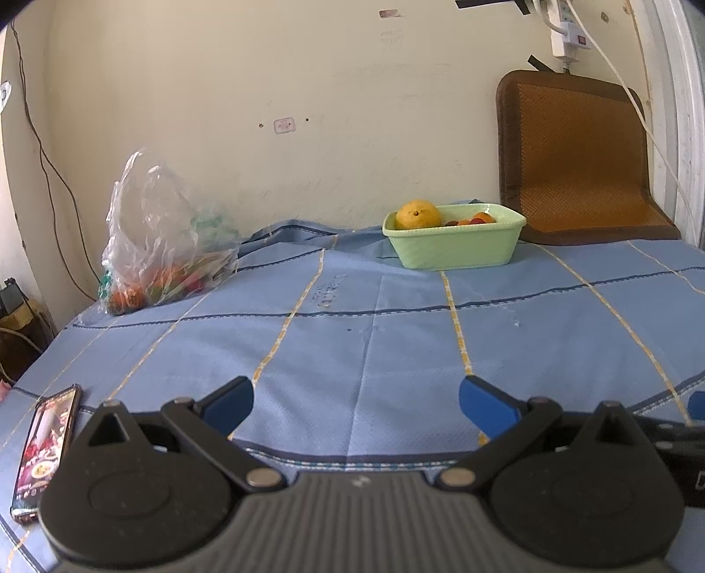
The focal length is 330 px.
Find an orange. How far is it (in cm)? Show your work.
Pixel: (417, 214)
Endpoints: (394, 216), (440, 212)
Span in the image = sqrt((440 - 394)^2 + (216 - 212)^2) = 46 px
True span ≈ 6.5 cm
Depth = focal length * true span / span in the image = 330 * 6.5 / 46 = 46.6 cm
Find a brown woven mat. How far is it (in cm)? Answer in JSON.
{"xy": [577, 159], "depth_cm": 44.5}
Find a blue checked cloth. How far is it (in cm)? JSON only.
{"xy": [397, 335], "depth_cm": 26.8}
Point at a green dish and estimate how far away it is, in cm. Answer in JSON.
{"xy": [454, 249], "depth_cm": 35.0}
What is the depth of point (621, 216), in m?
0.44
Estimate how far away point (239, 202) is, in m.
0.53
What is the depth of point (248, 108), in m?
0.45
